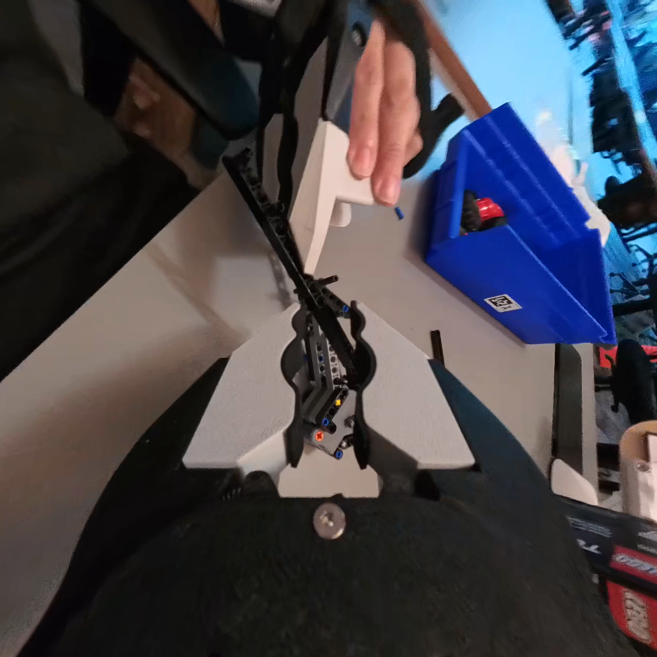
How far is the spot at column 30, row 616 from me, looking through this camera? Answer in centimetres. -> Around 12.9 cm.
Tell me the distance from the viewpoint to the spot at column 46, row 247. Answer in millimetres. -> Around 186 mm.
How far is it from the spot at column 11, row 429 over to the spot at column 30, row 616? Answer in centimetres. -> Around 8.6 cm.
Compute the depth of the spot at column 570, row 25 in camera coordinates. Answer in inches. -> Around 132.6 in.
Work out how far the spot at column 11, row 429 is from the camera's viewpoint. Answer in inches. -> Around 5.4 in.
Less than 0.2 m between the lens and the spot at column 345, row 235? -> No.
